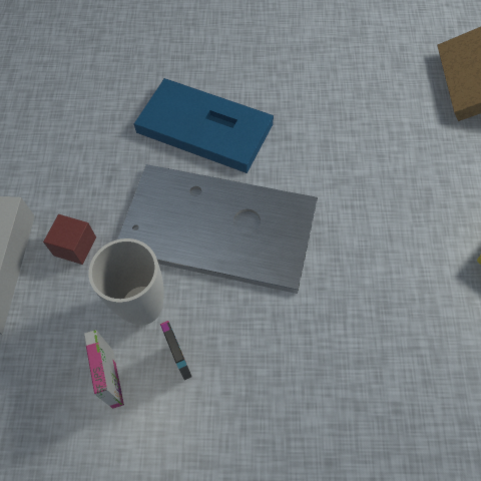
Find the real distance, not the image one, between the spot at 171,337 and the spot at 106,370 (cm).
5.5
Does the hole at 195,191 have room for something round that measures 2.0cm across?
no
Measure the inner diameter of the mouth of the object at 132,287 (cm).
4.8
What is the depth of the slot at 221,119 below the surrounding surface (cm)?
0.8
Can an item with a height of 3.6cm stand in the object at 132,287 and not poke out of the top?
yes
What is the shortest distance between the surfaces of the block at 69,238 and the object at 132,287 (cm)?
4.7
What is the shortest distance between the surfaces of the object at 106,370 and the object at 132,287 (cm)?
2.0
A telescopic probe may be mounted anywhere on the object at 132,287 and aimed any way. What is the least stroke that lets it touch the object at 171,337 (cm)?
1.8
